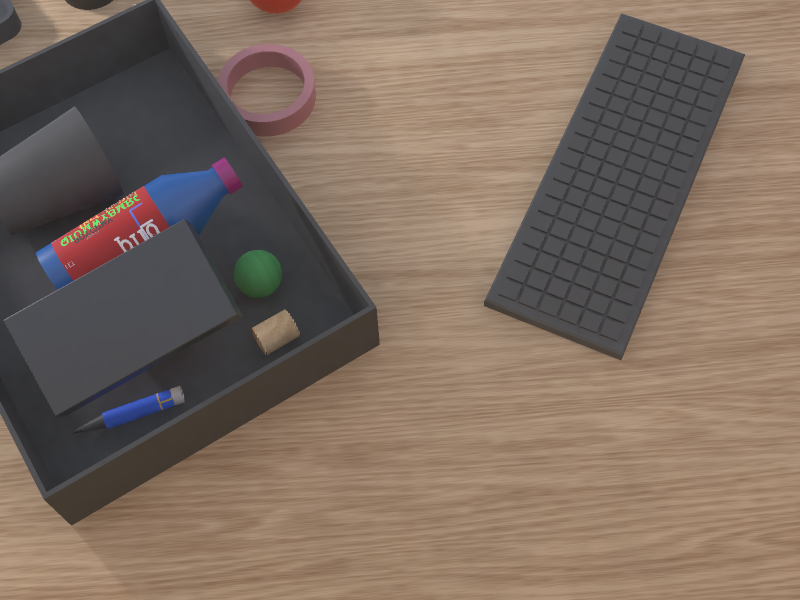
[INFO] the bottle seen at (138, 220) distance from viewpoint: 93 cm.
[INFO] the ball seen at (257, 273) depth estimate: 98 cm.
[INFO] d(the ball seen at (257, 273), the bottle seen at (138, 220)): 11 cm.
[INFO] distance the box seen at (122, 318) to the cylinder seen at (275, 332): 14 cm.
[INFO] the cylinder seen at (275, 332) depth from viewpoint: 97 cm.
